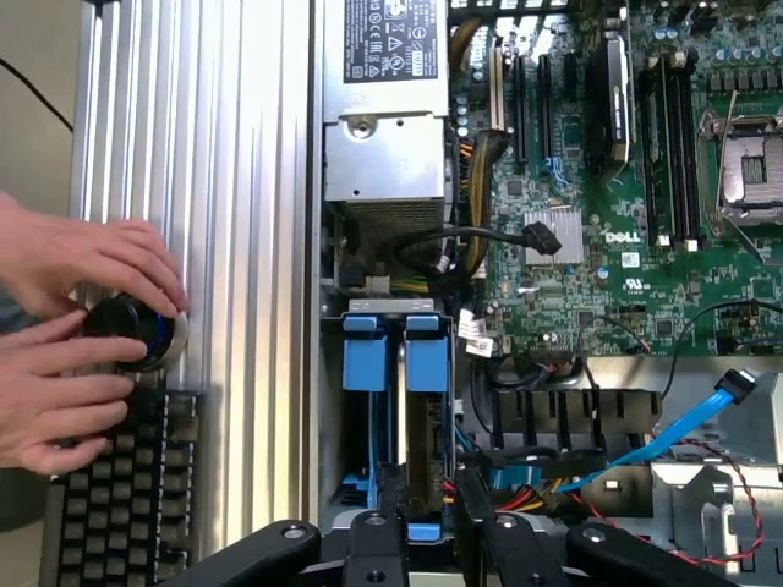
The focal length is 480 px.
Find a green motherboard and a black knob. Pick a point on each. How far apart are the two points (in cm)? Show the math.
Green motherboard: pixel (634, 280), depth ≈ 37.6 cm
Black knob: pixel (126, 317), depth ≈ 37.9 cm
Difference across the image ≈ 40.2 cm
Depth difference = 37.9 - 37.6 = 0.3 cm
Straight-line distance = √(difference across the image² + depth difference²) = √(40.2² + 0.3²) = 40.2 cm
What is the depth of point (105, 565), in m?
0.382
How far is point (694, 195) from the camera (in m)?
0.372
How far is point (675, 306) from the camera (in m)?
0.371
